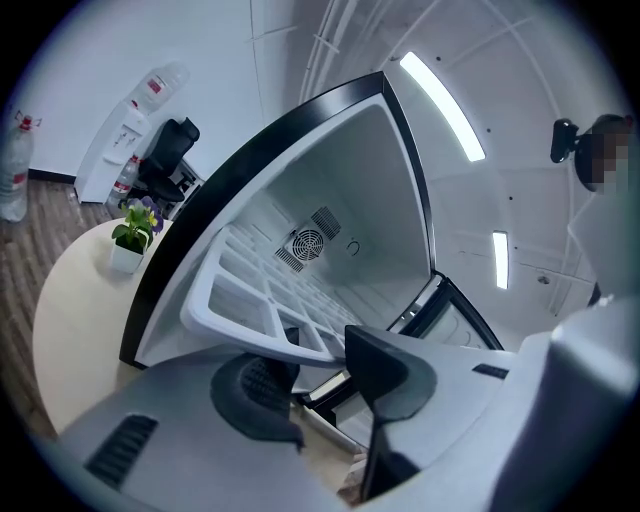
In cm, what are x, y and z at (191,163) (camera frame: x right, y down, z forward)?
(-182.9, -130.2, 156.1)

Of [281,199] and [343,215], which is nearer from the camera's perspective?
[281,199]

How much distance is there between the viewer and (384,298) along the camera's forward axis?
1.169ft

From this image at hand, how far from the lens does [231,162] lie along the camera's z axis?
8.4cm

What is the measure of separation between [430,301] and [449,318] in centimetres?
6.5

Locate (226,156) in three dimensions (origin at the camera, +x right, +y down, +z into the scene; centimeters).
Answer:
(-165.4, -174.0, 213.6)

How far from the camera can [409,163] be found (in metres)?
0.15

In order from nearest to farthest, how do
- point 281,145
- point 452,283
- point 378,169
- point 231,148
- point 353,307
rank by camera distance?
point 281,145
point 378,169
point 452,283
point 353,307
point 231,148

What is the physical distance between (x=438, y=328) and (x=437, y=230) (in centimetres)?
398.4

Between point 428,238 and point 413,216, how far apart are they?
0.06 metres

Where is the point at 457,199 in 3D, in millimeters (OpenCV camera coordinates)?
(2592, -1050, 2182)

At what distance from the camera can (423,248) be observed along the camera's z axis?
251mm

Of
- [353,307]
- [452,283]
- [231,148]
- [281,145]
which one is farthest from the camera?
[231,148]

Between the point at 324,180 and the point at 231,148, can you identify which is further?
the point at 231,148

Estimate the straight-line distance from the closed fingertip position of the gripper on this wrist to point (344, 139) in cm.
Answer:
22.6

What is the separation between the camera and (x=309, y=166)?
291 mm

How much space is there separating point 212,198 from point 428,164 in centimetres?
337.5

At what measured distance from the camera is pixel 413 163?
5.96 inches

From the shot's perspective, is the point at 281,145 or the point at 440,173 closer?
the point at 281,145

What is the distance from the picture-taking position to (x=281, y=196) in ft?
0.97

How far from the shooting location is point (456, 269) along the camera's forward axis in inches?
120.84

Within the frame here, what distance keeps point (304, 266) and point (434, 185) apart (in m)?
3.38

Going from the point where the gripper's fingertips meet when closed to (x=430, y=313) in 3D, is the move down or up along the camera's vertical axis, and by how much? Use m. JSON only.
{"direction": "down", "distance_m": 0.077}

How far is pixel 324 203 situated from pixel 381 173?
0.569 ft

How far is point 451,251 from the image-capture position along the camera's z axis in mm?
3115

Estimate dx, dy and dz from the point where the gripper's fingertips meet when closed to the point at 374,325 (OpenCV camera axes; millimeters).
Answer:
(121, 115, 219)

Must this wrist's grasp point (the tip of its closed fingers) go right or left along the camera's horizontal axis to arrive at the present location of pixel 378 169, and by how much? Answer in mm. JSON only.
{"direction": "right", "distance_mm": 74}
